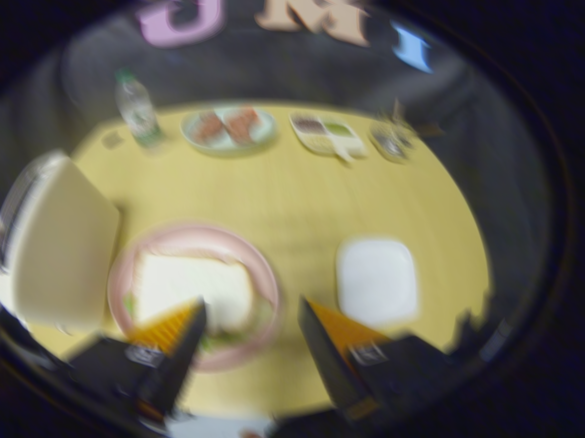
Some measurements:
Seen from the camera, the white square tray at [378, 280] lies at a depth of 9.6 inches.
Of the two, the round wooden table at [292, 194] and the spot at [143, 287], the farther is the round wooden table at [292, 194].
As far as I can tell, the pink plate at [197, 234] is 9.0 inches from the camera.
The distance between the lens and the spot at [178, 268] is 7.6 inches.
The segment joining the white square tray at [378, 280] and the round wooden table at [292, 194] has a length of 7.7 inches.
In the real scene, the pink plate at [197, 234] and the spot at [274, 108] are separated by 19.7 inches, point to point.
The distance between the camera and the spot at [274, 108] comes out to 20.2 inches.
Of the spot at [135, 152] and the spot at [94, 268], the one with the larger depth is the spot at [135, 152].
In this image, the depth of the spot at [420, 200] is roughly 14.7 inches.
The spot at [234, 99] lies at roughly 22.6 inches from the camera.
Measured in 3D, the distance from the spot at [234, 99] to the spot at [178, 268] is 26.9 inches.
